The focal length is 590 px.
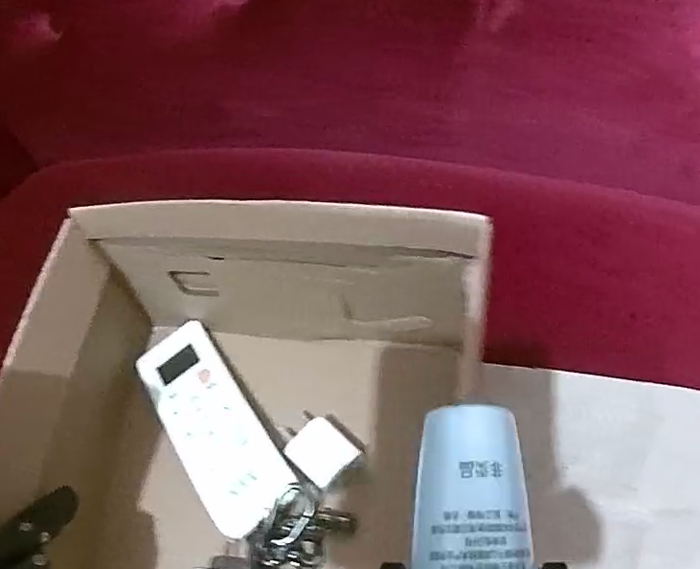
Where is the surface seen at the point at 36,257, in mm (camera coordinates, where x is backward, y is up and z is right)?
(-450, 37, -265)

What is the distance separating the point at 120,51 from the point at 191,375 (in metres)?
0.284

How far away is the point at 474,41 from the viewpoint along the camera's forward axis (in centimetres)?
34.9

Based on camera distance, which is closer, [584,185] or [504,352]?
[504,352]

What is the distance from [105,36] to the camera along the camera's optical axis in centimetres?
42.4

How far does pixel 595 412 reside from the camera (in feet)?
0.946

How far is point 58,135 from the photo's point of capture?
0.512 metres

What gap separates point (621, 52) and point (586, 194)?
109 millimetres

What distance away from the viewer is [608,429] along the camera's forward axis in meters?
0.282

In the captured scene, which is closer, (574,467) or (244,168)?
(574,467)

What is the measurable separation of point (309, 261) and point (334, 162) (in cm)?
18.8

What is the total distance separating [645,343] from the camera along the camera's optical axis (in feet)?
1.015

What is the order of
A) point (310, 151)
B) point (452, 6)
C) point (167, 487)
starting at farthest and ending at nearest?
point (310, 151) → point (452, 6) → point (167, 487)

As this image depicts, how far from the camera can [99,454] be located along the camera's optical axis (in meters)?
0.307

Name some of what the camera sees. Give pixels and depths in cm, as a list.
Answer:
- red velvet sofa [581,5]: 30.8 cm
- cardboard box [35,359]: 25.7 cm

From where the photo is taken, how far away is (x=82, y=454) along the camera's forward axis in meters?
0.291

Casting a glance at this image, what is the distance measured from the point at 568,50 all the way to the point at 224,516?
0.331 metres

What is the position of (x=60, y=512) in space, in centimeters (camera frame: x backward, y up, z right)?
(-24.6, -9.8, -14.5)
